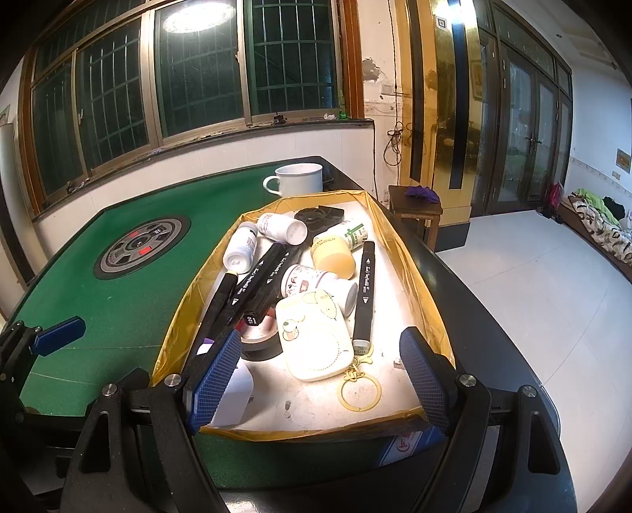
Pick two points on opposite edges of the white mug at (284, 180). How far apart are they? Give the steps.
Real size ~ 10.2 cm
Opposite edges: (263, 183), (322, 176)
Size in the image = sqrt((322 - 263)**2 + (183 - 176)**2) = 59 px
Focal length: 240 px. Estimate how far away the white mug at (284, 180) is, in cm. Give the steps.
Depth = focal length * real size / size in the image = 240 * 10.2 / 59 = 41.5 cm
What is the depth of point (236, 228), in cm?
30.4
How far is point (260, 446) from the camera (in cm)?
12.0
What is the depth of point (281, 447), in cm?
11.9
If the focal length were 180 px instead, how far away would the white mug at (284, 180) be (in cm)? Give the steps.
Depth = focal length * real size / size in the image = 180 * 10.2 / 59 = 31.1 cm
